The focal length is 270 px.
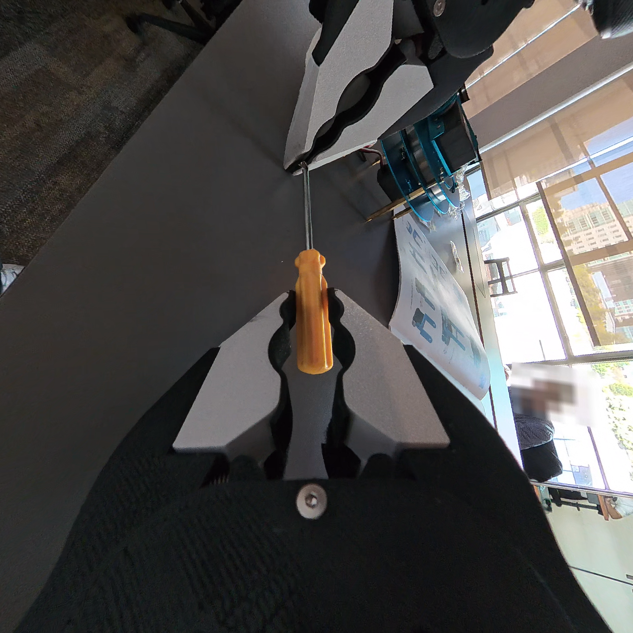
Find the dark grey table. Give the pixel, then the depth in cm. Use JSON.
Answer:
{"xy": [154, 239], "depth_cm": 11.8}

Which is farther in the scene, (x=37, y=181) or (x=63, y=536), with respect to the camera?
(x=37, y=181)

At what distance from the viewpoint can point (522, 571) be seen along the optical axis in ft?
0.137

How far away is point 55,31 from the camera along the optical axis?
3.532 feet

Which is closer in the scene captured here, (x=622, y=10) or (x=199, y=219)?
(x=622, y=10)

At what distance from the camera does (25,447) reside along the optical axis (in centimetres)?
7.8

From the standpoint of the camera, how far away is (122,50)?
126.5 cm

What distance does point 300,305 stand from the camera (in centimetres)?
14.1

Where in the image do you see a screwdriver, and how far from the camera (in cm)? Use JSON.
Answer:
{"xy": [313, 318], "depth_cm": 13.5}

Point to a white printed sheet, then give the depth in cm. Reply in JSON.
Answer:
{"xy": [442, 308], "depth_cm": 35.5}

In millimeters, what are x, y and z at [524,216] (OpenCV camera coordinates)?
(2950, -1415, 3769)

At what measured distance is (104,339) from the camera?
0.097m

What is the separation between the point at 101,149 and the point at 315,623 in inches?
61.76

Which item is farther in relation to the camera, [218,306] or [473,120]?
[473,120]

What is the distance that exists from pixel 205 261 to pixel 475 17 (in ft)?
0.603

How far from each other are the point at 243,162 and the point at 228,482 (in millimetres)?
176

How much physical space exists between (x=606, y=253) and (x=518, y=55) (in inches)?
173.03

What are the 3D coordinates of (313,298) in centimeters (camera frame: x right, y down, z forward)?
(-0.2, -0.9, 14.0)

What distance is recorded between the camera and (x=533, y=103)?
13.383 ft

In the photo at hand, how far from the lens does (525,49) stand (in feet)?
15.524
